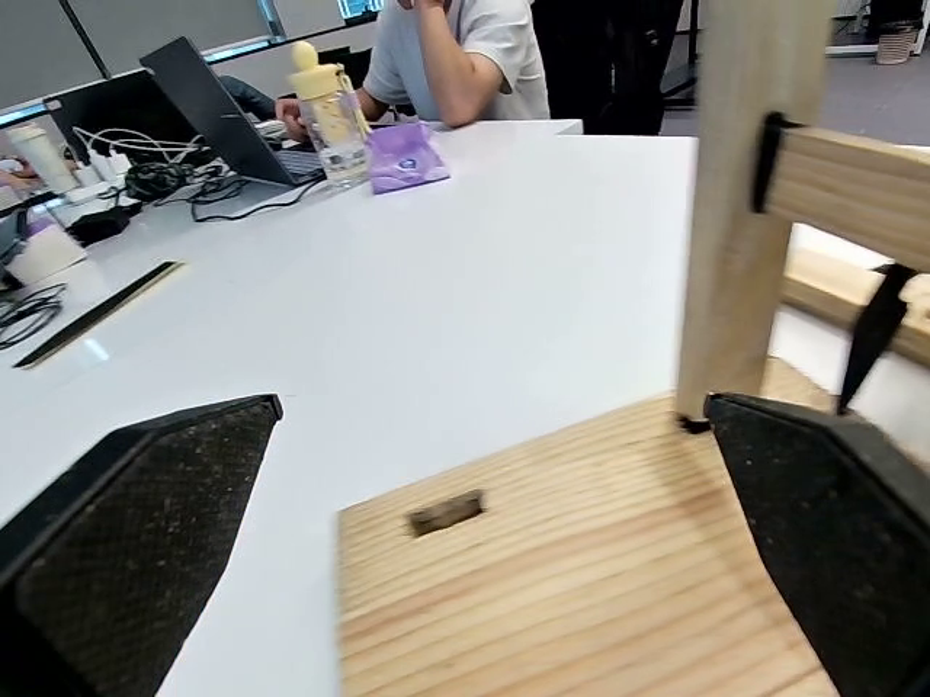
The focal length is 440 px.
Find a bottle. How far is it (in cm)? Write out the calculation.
Location: (330, 109)
Opposite edges: (305, 121), (356, 101)
Size in pixels = √((356 - 305)² + (121 - 101)²) = 55 px
Actual size ≈ 8.4 cm
Distance = focal length × actual size / size in pixels = 440 × 8.4 / 55 = 67.2 cm
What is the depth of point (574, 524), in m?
0.180
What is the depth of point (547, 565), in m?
0.169
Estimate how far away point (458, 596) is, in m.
0.171
